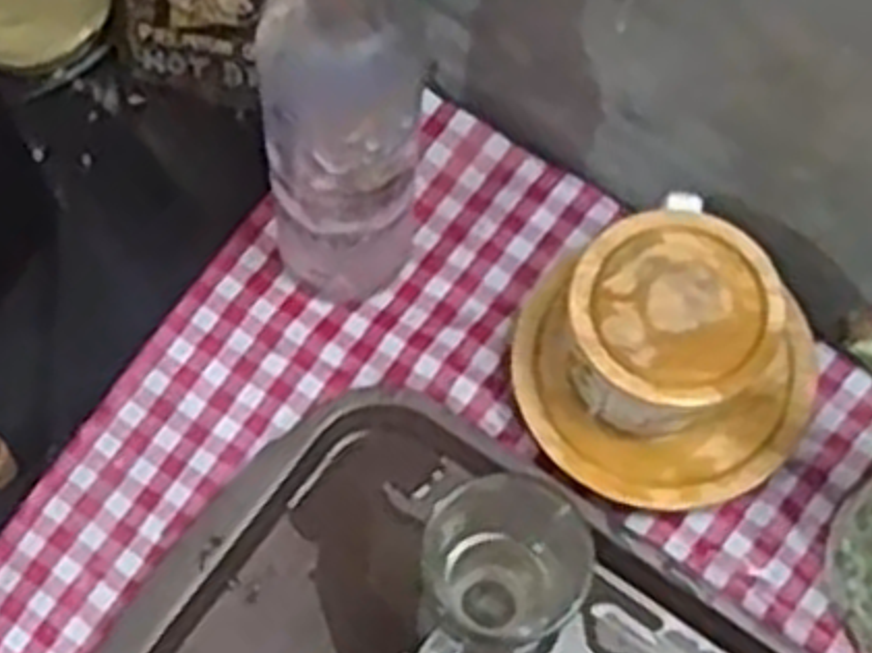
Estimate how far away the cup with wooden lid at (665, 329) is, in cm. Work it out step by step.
Endpoints: (677, 195), (677, 428)
Physical size ≈ 11.8 cm
Size in the image = 428 - 195 = 233 px
Focal length ≈ 1470 px
Depth = focal length · physical size / size in the image = 1470 · 11.8 / 233 = 74.4 cm
